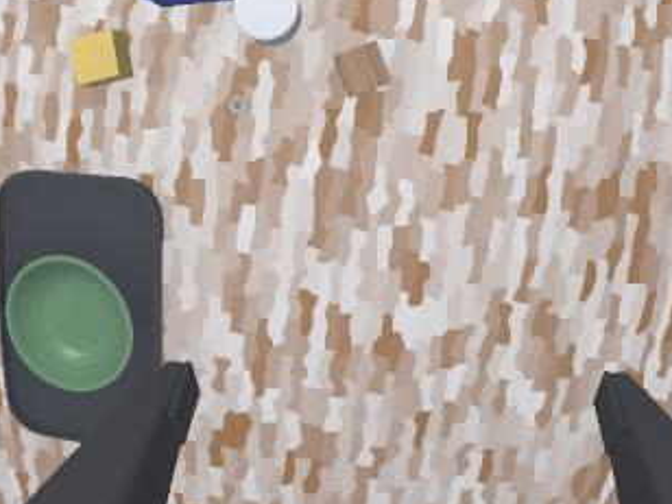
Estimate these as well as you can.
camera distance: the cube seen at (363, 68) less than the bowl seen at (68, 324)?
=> yes
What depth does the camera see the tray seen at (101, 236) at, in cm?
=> 37.6 cm
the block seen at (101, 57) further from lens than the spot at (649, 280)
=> no
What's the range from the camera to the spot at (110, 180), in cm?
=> 35.9 cm
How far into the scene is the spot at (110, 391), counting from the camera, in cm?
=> 39.9 cm
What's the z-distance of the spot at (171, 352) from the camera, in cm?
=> 39.6 cm
